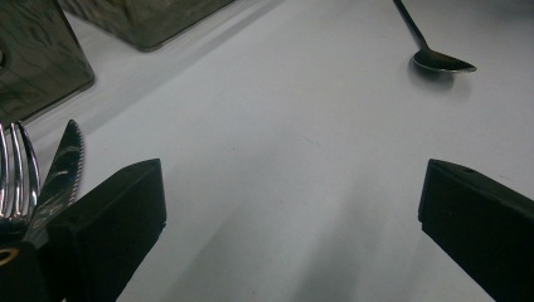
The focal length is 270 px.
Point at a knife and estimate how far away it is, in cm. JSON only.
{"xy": [56, 198], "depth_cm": 12.4}
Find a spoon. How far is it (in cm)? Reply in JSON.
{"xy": [435, 61], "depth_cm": 19.5}
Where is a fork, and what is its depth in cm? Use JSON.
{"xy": [17, 195], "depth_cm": 12.4}
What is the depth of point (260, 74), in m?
0.188
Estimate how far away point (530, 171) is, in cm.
15.5
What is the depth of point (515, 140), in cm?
16.9
